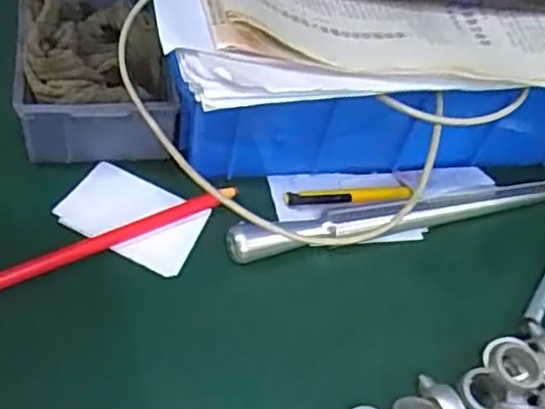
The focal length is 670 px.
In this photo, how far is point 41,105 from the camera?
374 mm

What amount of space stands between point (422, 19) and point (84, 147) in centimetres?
21.2

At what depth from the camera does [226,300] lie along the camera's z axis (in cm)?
38.4

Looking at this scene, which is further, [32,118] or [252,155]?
[252,155]

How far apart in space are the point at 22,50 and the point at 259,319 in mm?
209

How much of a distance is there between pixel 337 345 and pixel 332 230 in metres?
0.07

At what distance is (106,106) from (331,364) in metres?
0.19

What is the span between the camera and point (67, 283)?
0.37 m

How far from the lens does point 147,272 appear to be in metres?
0.38

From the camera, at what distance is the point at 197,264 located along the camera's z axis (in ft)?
1.29

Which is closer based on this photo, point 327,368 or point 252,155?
point 327,368

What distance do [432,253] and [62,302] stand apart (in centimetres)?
22.5

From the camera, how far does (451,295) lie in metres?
0.41

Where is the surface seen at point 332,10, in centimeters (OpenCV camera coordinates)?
(3.3, -10.8, 38.7)

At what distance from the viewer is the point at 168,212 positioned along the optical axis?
1.323ft

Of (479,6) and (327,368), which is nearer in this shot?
(327,368)

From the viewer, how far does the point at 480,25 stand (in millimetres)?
403

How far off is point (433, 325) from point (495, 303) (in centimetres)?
4.4

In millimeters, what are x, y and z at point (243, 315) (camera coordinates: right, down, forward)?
(-17, 63, 379)

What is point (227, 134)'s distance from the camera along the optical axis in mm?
400

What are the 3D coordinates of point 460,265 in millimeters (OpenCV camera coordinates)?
(114, 38, 423)
